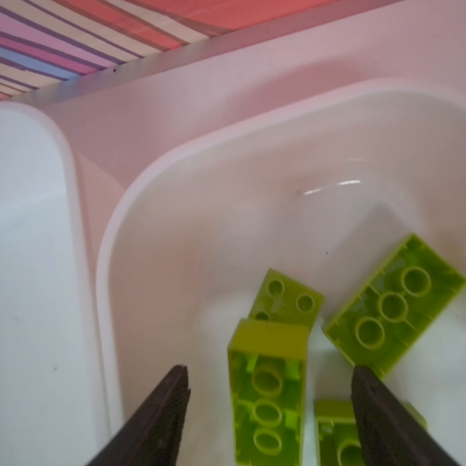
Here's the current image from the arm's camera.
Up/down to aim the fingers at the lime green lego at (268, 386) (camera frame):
Down.
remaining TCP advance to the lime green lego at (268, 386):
0.3 inches.
